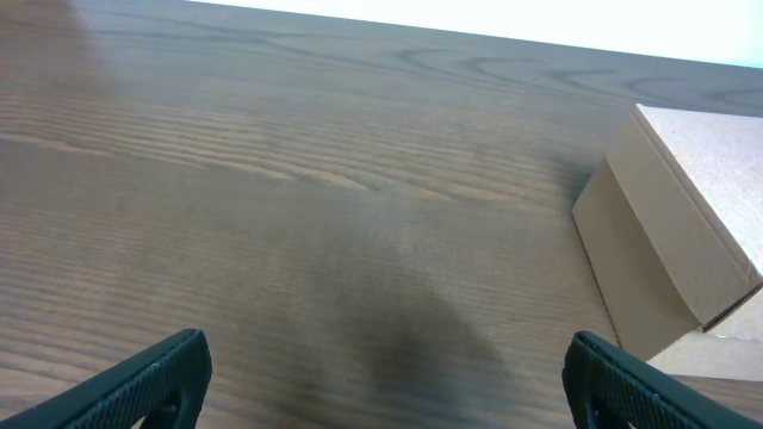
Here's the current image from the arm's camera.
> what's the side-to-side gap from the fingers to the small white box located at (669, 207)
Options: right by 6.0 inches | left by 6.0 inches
right by 6.0 inches
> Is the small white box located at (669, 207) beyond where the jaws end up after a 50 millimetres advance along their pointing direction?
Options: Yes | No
Yes
